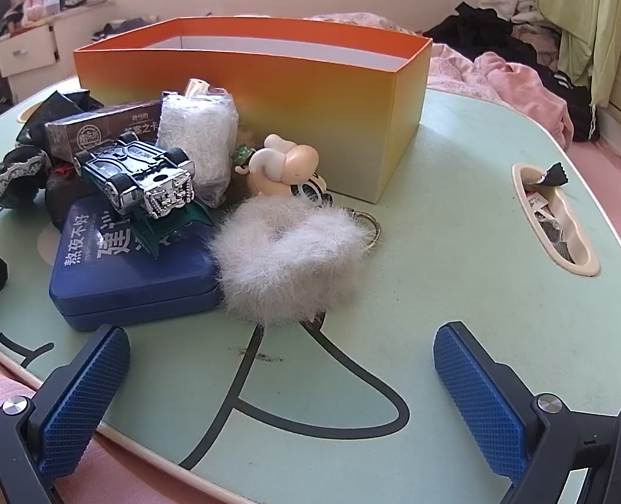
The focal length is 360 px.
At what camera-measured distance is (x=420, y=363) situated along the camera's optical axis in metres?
0.115

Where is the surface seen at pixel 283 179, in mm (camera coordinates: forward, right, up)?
(136, -10, 28)

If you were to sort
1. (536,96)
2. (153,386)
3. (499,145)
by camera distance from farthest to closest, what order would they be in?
(536,96), (499,145), (153,386)

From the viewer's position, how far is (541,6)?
760 mm

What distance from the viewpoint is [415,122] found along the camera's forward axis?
8.75 inches

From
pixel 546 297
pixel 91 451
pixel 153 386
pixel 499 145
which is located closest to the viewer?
pixel 91 451

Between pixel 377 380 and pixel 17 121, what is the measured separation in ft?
1.364

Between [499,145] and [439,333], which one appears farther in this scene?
[499,145]

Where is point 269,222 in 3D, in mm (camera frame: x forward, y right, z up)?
(126, -14, 10)

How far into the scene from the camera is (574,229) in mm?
171

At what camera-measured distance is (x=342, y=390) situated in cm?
10.8

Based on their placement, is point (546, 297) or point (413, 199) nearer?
point (546, 297)

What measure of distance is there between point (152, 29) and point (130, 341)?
0.934 ft

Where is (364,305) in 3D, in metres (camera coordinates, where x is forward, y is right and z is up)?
(0.133, 0.020, -0.020)

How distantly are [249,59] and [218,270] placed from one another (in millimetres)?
97

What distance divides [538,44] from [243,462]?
51.52 inches

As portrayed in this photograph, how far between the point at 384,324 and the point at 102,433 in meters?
0.102

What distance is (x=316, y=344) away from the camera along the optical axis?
12.0 centimetres

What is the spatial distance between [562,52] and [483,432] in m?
1.225

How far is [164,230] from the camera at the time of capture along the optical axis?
11.4cm

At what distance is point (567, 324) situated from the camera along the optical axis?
12.4cm

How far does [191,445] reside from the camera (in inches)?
3.57

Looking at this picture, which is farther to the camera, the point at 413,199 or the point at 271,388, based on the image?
the point at 413,199
